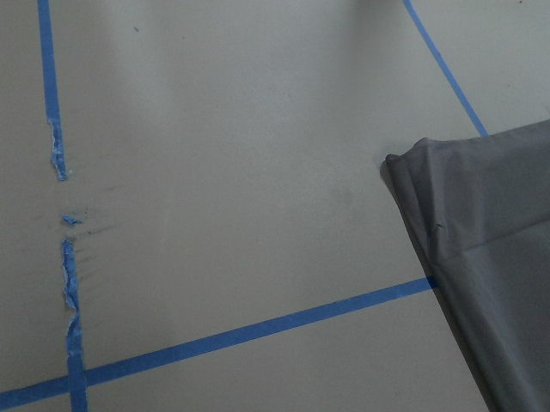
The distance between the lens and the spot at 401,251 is 33.3 centimetres.
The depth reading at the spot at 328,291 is 30.5 centimetres.
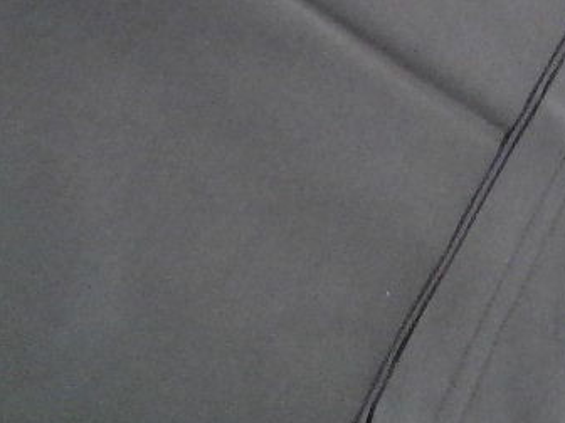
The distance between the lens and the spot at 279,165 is 19.6 centimetres.
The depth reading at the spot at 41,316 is 17.6 centimetres.
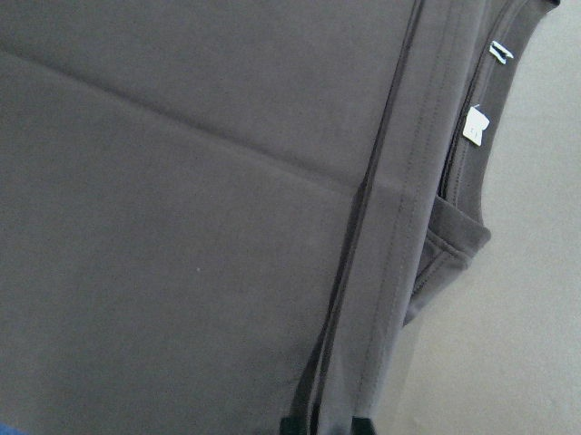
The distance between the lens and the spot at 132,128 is 19.9 centimetres.
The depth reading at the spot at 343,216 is 20.7 centimetres.
